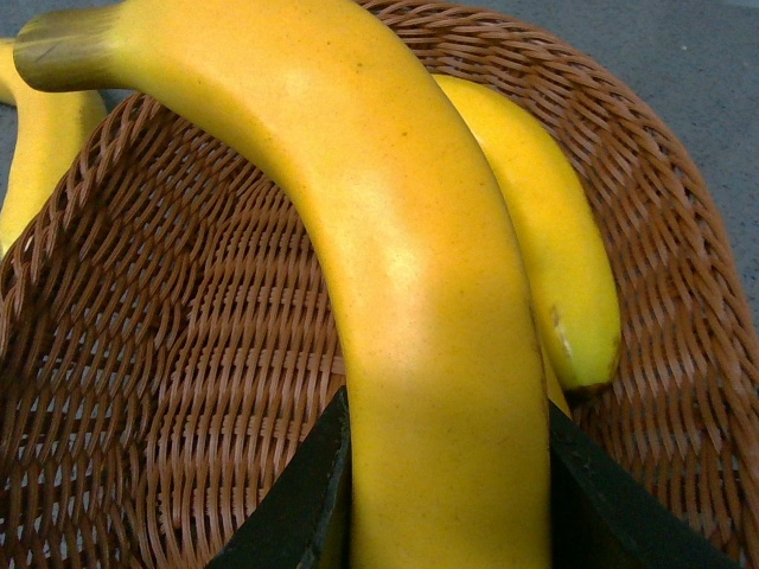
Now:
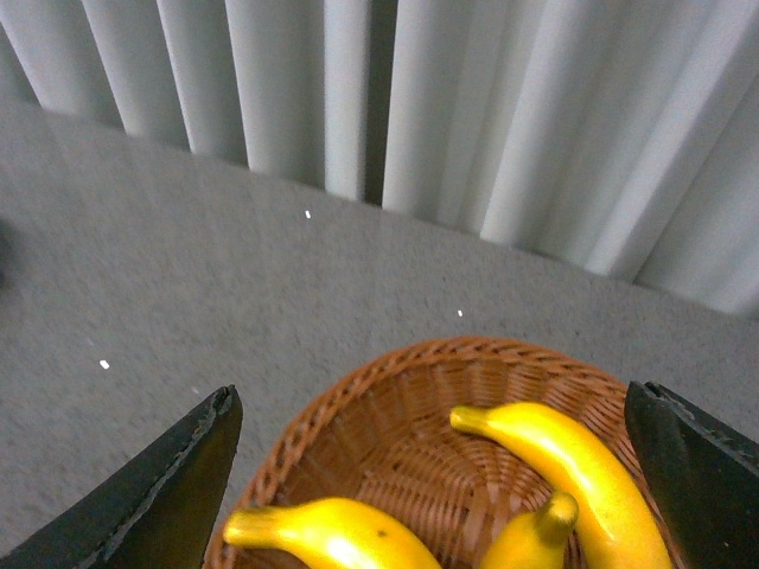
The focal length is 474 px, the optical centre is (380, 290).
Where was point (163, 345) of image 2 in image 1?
out of view
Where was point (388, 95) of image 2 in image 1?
out of view
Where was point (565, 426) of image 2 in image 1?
[460, 85]
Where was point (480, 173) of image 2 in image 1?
out of view
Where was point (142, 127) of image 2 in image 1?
out of view
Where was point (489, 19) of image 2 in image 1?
out of view
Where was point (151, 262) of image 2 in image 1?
out of view
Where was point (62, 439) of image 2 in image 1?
out of view
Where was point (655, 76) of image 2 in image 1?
out of view
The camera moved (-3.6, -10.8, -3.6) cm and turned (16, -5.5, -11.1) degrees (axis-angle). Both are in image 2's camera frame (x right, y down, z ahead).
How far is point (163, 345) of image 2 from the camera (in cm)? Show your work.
Same point in image 1: out of view, so can't triangulate
Depth by eye ≈ 37.1 cm
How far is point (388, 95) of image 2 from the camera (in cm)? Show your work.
Same point in image 1: out of view, so can't triangulate
Depth by eye ≈ 46.1 cm
